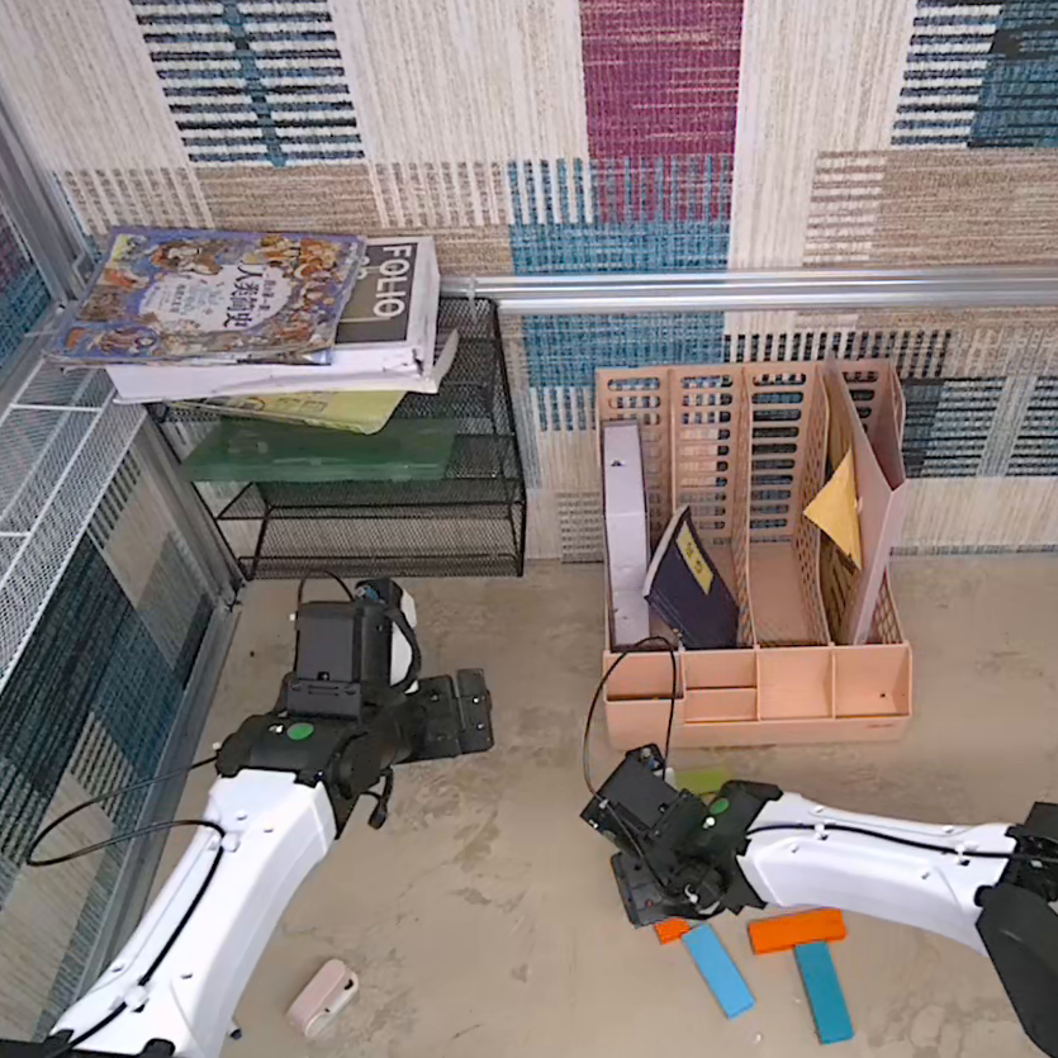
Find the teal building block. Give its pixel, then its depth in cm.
(829, 1013), 87.6 cm
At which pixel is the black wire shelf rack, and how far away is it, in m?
(469, 525), 1.219 m
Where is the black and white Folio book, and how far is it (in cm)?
(393, 340), 80.8 cm
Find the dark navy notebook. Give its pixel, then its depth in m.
(686, 583), 1.066 m
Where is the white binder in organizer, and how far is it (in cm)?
(624, 440), 106.5 cm
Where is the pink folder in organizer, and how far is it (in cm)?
(871, 398), 108.6 cm
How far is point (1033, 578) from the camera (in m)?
1.223
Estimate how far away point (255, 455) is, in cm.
98.7
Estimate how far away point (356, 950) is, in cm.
91.6
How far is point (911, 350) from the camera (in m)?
1.046
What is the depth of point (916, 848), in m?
0.561
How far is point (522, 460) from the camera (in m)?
1.139
